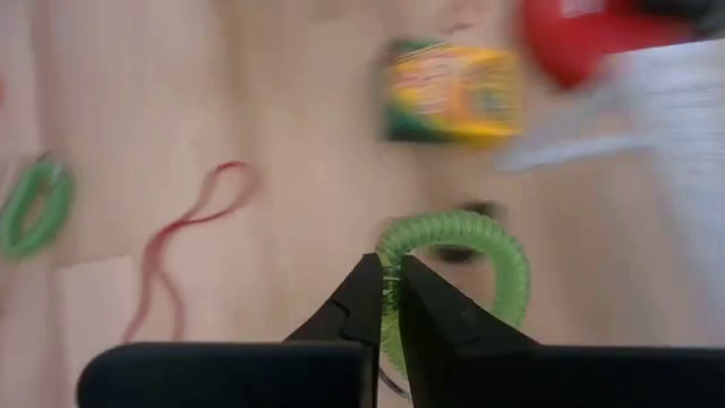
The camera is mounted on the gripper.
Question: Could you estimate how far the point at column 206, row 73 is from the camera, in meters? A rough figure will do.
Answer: 0.27 m

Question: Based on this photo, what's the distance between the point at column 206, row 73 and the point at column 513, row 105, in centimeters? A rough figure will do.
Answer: 23 cm

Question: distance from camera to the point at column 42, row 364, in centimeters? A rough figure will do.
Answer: 21 cm

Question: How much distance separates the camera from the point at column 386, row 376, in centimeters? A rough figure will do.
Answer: 24 cm

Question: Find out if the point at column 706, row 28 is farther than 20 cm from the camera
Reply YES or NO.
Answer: YES

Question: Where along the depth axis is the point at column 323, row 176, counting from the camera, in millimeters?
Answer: 264 mm

